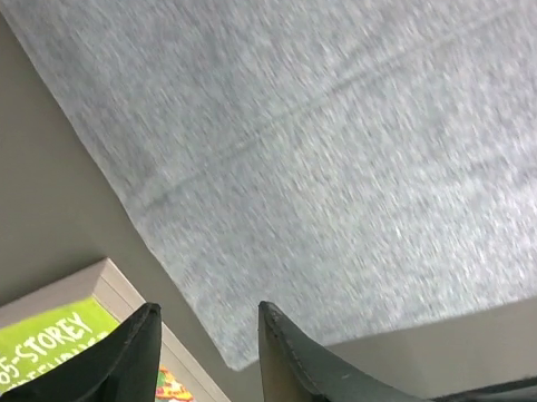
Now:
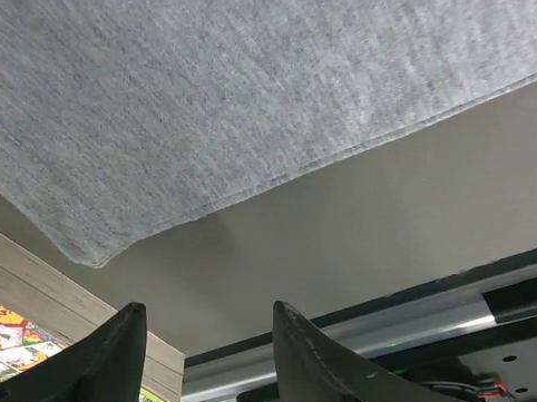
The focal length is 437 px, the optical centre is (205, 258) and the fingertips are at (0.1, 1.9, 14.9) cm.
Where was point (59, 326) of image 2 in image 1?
out of view
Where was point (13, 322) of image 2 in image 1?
[184, 398]
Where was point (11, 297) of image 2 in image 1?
[187, 383]
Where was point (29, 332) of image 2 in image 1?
out of view
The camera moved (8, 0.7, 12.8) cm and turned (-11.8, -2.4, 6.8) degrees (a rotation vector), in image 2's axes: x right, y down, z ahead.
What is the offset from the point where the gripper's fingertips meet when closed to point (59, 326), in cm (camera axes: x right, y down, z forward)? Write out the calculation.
In image 1: out of view, so can't triangulate
Depth ≈ 17.7 cm
Right of the camera = (x − centre x) × depth ÷ focal length = (59 − 205) × 17.7 ÷ 437 = -5.9 cm
Down from the camera = (y − centre y) × depth ÷ focal length = (326 − 258) × 17.7 ÷ 437 = 2.8 cm
Offset = (right, down, depth) − fingertips = (-5.9, 2.8, 17.7) − (0.1, 1.9, 14.9) = (-6.0, 0.9, 2.8) cm
If I closed now, would that point be between the fingertips? no
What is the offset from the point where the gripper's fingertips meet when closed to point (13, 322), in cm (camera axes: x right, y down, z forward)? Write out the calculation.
In image 1: (184, 398)
Lens distortion: small
Corrected for the turn = (184, 398) rotated by (11.8, 2.4, -6.8) degrees = (214, 304)
Disparity in x = 214 − 13 = 201 px
Pixels from centre = 214 − 205 = 9 px
Depth = (focal length × move right − pixels from centre × move ahead) ÷ disparity = (437 × 8 − 9 × 12.8) ÷ 201 = (3496 − 115.2) ÷ 201 = 3380.8 ÷ 201 = 16.8 cm
Right of the camera = (x − centre x) × depth ÷ focal length = (13 − 205) × 16.8 ÷ 437 = -7.4 cm
Down from the camera = (y − centre y) × depth ÷ focal length = (322 − 258) × 16.8 ÷ 437 = 2.5 cm
Offset = (right, down, depth) − fingertips = (-7.4, 2.5, 16.8) − (0.1, 1.9, 14.9) = (-7.5, 0.6, 1.9) cm
If I closed now, would that point be between the fingertips? no
